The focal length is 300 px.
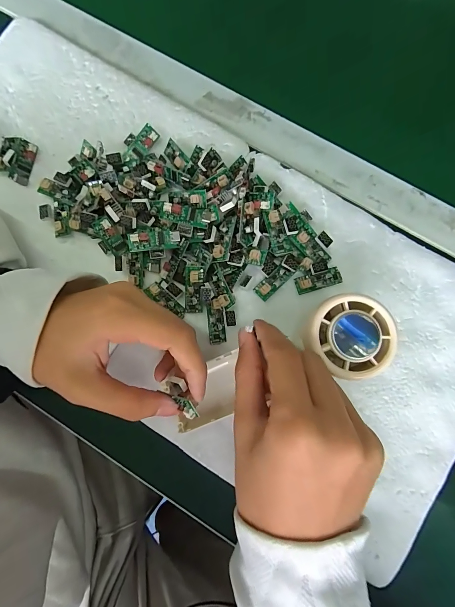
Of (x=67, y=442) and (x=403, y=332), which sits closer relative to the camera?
(x=403, y=332)

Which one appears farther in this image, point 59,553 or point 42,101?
point 42,101

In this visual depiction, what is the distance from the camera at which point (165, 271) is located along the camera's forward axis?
245mm

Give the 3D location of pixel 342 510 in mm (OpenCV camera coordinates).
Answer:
(57, 103, 148)

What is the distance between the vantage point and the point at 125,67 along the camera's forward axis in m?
0.29

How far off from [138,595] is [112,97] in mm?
490

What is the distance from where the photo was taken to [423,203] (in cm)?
26.6

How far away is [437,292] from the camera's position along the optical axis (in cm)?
24.8

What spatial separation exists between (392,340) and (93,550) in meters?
0.37

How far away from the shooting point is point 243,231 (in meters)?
0.23

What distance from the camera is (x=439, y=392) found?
0.23m

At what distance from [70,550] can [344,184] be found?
0.40m

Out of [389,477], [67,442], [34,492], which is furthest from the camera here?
[67,442]

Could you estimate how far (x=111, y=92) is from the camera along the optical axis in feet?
0.91

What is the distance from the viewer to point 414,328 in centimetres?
24.4

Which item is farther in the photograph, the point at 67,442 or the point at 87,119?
the point at 67,442

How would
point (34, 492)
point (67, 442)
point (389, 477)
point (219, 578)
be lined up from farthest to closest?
point (67, 442)
point (219, 578)
point (34, 492)
point (389, 477)

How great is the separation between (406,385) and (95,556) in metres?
0.36

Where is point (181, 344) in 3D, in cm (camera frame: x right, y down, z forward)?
(-2.7, 2.4, 17.4)

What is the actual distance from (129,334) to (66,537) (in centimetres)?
21.6

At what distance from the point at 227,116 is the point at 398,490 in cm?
35.2

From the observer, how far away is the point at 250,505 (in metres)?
0.16

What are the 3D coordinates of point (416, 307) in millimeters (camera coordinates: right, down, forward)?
(158, 3, 247)
